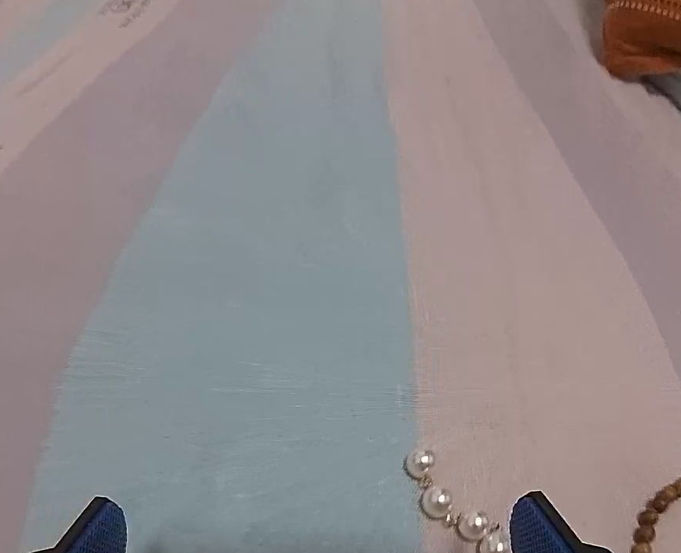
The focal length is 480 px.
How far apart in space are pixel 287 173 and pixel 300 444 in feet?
0.587

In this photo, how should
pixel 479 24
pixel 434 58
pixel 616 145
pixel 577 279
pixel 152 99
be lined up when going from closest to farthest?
pixel 577 279
pixel 152 99
pixel 616 145
pixel 434 58
pixel 479 24

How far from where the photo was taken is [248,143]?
1.036 feet

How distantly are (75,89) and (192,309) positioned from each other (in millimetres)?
343

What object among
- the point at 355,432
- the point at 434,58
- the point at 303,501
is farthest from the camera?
the point at 434,58

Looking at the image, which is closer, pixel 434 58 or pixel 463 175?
pixel 463 175

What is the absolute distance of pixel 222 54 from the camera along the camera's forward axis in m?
0.443

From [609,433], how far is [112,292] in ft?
0.777

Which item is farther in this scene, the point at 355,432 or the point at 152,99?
the point at 152,99

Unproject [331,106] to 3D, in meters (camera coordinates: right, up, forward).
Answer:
(-0.006, 0.135, 0.363)

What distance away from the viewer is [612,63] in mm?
571

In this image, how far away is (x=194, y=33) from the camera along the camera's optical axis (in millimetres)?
500

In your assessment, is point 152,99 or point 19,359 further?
point 152,99

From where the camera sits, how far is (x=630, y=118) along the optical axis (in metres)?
0.467

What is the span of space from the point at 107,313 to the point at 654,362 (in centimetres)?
27.2

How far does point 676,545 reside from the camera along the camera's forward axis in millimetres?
139

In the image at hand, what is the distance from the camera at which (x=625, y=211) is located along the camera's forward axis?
0.314m

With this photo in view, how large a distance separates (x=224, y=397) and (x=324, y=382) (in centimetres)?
4.0

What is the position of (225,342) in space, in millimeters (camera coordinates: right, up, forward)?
(-48, -27, 195)

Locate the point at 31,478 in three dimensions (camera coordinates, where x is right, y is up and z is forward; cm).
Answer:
(-11.7, -7.1, 14.1)

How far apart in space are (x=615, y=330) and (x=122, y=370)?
0.238 m

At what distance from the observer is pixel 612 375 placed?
0.655 ft

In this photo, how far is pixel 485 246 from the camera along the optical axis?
0.257m
